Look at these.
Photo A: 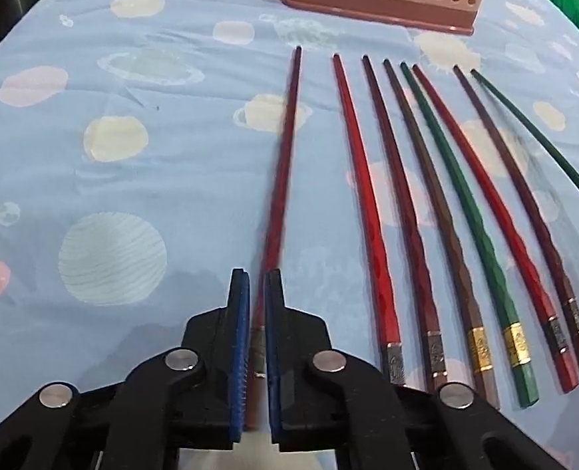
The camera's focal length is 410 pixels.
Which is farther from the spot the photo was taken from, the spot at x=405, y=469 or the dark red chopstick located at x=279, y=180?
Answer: The dark red chopstick located at x=279, y=180
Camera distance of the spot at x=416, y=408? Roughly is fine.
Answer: 8 centimetres
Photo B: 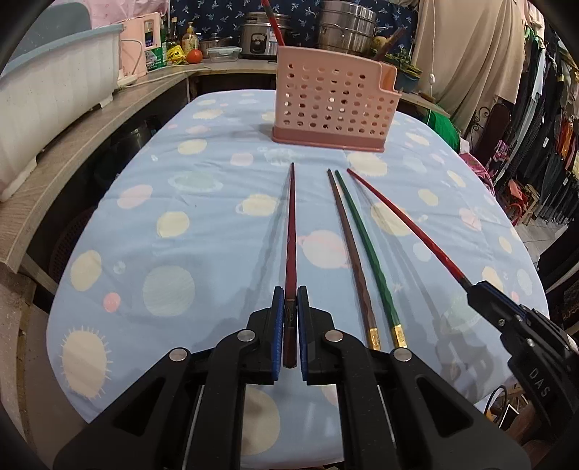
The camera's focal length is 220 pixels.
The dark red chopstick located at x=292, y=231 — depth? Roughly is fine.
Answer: 20 centimetres
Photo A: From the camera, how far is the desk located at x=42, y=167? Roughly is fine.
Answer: 18 centimetres
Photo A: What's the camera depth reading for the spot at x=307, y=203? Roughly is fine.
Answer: 19 centimetres
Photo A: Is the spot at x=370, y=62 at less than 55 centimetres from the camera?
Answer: Yes
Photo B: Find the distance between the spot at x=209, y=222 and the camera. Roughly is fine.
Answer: 20 centimetres
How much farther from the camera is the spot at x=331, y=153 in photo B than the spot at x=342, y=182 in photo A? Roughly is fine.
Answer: 10 centimetres
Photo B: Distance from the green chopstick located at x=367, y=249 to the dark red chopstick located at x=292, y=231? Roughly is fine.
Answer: 7 centimetres
